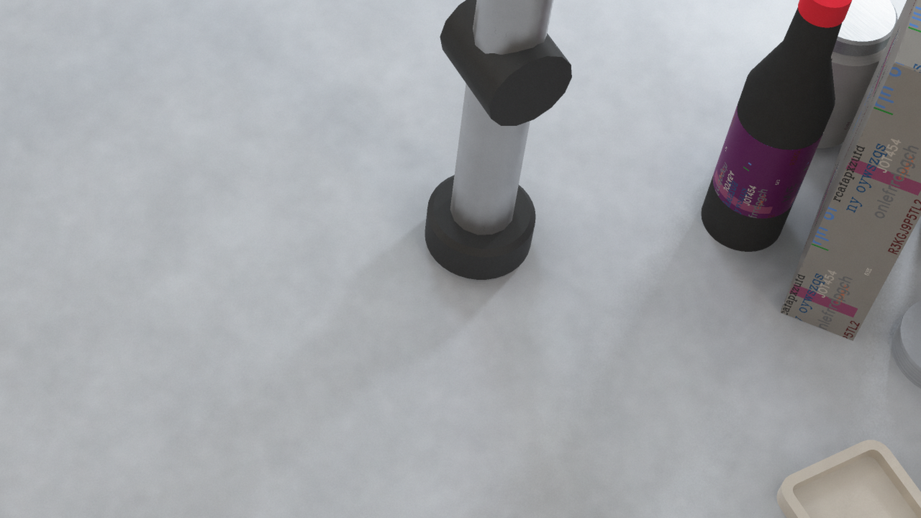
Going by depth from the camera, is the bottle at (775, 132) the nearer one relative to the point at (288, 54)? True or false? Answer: True
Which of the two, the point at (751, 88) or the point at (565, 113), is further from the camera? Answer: point at (565, 113)
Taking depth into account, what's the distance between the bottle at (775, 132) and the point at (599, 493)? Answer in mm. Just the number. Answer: 261
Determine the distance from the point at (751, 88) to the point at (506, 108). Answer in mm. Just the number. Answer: 181
